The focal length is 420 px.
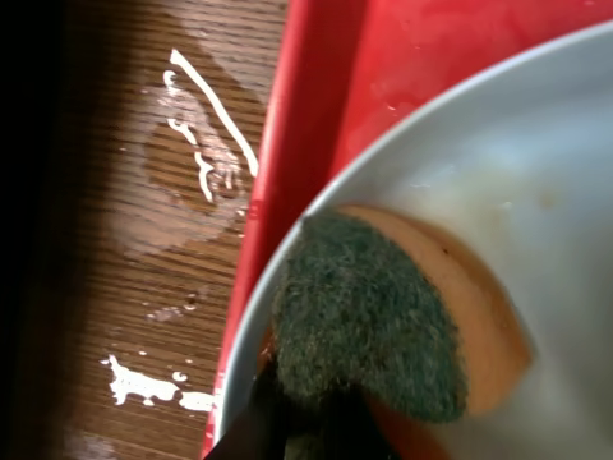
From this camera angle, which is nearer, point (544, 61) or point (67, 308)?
point (544, 61)

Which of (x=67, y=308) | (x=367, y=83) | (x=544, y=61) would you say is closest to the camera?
(x=544, y=61)

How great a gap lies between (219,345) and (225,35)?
0.268 ft

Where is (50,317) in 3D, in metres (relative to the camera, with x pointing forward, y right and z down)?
(0.124, -0.077, 0.026)

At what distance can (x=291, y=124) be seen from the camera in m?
0.090

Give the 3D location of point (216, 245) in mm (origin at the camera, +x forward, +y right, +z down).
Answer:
(111, -24, 4)

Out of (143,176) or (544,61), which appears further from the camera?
(143,176)

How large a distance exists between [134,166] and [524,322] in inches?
4.13

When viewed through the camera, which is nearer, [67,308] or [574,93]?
[574,93]

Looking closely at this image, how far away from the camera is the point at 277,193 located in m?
0.093

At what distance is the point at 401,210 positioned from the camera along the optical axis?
3.62 inches

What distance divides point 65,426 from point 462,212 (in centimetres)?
13.1

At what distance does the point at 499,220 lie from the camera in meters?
0.089

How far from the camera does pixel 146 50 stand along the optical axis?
11.0 centimetres

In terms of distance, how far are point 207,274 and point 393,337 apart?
0.054 meters

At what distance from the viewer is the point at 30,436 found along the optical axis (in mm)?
130

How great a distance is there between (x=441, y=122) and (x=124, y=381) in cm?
11.1

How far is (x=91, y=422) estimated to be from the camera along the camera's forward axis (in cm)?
12.5

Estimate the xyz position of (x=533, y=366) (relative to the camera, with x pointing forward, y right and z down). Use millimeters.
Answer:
(90, 50, 30)

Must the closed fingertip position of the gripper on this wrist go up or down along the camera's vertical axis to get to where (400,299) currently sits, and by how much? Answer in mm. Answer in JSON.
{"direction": "up", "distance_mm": 20}

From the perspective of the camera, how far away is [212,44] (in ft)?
0.348

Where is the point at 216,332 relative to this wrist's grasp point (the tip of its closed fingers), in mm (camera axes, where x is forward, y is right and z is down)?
(18, -24, -6)

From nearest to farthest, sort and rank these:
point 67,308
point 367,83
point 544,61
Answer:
point 544,61, point 367,83, point 67,308

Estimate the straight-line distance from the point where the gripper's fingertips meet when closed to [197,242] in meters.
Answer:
0.046

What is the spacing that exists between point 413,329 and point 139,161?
0.083 m

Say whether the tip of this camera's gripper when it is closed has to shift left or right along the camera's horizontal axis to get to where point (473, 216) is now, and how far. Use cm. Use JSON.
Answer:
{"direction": "right", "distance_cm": 3.7}

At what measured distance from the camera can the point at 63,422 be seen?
0.127 m
